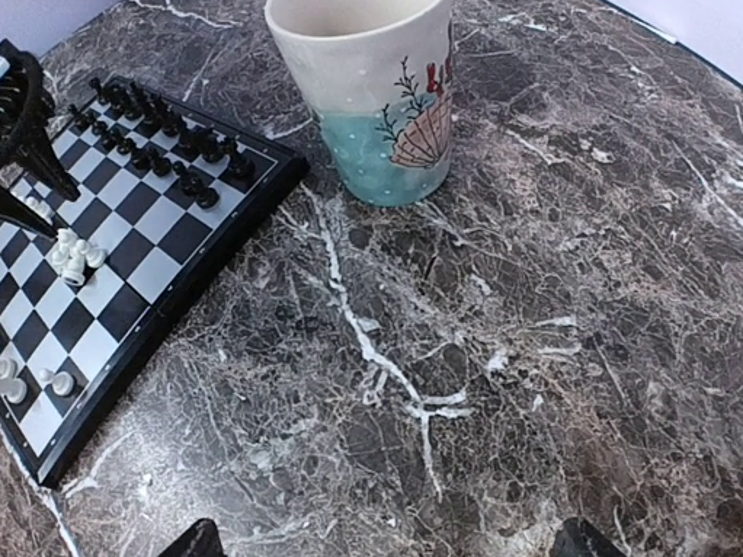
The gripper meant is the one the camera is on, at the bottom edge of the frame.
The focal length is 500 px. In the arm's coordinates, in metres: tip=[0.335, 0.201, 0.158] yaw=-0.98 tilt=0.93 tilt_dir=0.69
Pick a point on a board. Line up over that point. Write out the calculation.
Board: pixel (99, 330)
Where the gripper would land: (429, 540)
Offset right in the picture ≈ -0.209 m
Offset up in the picture ≈ 0.115 m
Picture right, in the arm's axes = (cos(yaw), sin(yaw)) = (cos(-0.98), sin(-0.98)) = (0.557, -0.830)
Picture up, in the arm's axes = (-sin(yaw), cos(yaw)) = (0.830, 0.557)
Move = offset right × picture right + offset up × picture up = -0.209 × (0.557, -0.830) + 0.115 × (0.830, 0.557) = (-0.021, 0.238) m
New position = tip + move = (0.335, 0.201) + (-0.021, 0.238) = (0.314, 0.439) m
Distance to move = √((-0.021)² + 0.238²) = 0.239 m
Lined up to begin with (within 0.02 m)? 0.239 ≥ 0.02, so no
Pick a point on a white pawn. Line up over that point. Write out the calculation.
White pawn: pixel (12, 389)
Where the gripper would land: (429, 540)
Offset right in the picture ≈ -0.272 m
Offset up in the picture ≈ 0.070 m
Picture right, in the arm's axes = (cos(yaw), sin(yaw)) = (cos(-0.98), sin(-0.98)) = (0.557, -0.830)
Picture up, in the arm's axes = (-sin(yaw), cos(yaw)) = (0.830, 0.557)
Move = offset right × picture right + offset up × picture up = -0.272 × (0.557, -0.830) + 0.070 × (0.830, 0.557) = (-0.093, 0.265) m
New position = tip + move = (0.335, 0.201) + (-0.093, 0.265) = (0.242, 0.466) m
Distance to move = √((-0.093)² + 0.265²) = 0.281 m
Lined up to begin with (within 0.02 m)? 0.281 ≥ 0.02, so no
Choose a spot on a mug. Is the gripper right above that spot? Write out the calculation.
Mug: pixel (361, 19)
Where the gripper would land: (429, 540)
Offset right in the picture ≈ -0.023 m
Offset up in the picture ≈ 0.261 m
Picture right, in the arm's axes = (cos(yaw), sin(yaw)) = (cos(-0.98), sin(-0.98)) = (0.557, -0.830)
Picture up, in the arm's axes = (-sin(yaw), cos(yaw)) = (0.830, 0.557)
Move = offset right × picture right + offset up × picture up = -0.023 × (0.557, -0.830) + 0.261 × (0.830, 0.557) = (0.204, 0.164) m
New position = tip + move = (0.335, 0.201) + (0.204, 0.164) = (0.539, 0.365) m
Distance to move = √(0.204² + 0.164²) = 0.262 m
Lined up (within 0.02 m)? 0.262 ≥ 0.02, so no
